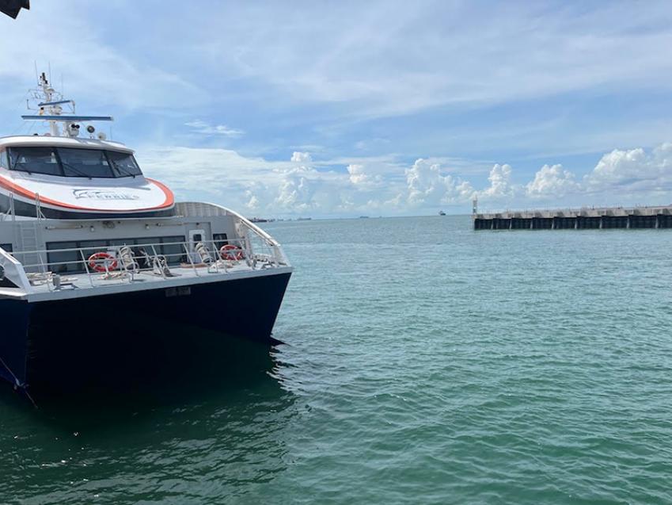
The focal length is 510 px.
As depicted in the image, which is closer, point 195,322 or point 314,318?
point 195,322

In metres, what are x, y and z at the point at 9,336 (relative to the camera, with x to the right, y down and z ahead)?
(-6.66, 1.71, 10.47)

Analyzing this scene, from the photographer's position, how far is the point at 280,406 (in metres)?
10.9

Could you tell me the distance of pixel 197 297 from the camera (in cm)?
1163

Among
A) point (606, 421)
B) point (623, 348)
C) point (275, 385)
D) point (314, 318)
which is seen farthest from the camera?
point (314, 318)

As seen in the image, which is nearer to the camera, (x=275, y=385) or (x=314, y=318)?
(x=275, y=385)

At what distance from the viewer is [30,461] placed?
866 cm

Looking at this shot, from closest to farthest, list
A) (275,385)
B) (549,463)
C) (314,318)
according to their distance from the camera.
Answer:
(549,463), (275,385), (314,318)

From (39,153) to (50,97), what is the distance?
15.8ft

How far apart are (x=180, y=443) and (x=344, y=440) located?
9.56ft

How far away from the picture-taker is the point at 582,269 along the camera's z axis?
31.7 meters

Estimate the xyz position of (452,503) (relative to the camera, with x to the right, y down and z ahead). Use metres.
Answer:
(1.63, 3.51, 7.22)

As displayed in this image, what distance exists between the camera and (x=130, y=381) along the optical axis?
11.7m

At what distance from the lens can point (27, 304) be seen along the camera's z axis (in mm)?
9285

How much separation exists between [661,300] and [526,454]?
15987 mm

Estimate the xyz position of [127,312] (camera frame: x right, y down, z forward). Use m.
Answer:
(-4.39, 1.27, 10.81)

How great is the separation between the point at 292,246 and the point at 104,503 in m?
67.1

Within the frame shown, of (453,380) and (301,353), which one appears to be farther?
(301,353)

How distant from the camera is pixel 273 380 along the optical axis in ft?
40.6

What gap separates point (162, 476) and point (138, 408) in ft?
9.44

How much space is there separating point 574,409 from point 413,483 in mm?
4319

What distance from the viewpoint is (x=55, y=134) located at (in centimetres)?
1768

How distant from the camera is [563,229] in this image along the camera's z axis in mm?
77652
